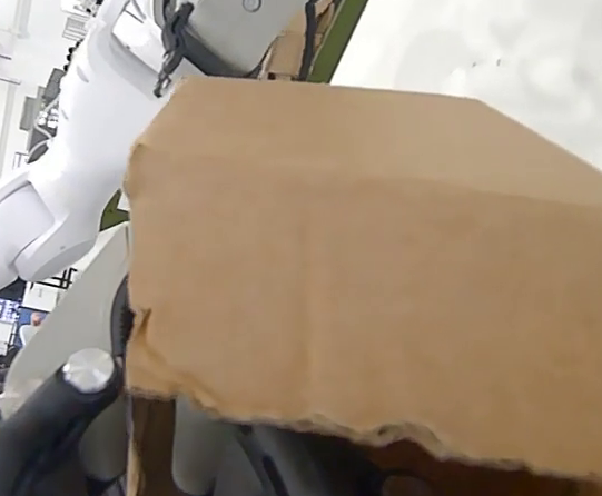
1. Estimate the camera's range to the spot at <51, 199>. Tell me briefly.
39.9 centimeters from the camera.
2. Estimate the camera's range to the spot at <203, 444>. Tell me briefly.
8.2 centimeters from the camera.
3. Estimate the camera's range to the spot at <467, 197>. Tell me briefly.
7.9 centimeters from the camera.
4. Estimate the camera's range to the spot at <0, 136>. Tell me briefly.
564.1 centimeters from the camera.
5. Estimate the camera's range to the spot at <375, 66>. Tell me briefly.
51.7 centimeters from the camera.
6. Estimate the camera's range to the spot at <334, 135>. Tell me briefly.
9.4 centimeters from the camera.
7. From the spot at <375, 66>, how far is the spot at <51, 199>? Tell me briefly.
Looks like 32.4 centimeters.
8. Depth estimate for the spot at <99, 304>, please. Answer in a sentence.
It's 9.2 centimeters away.
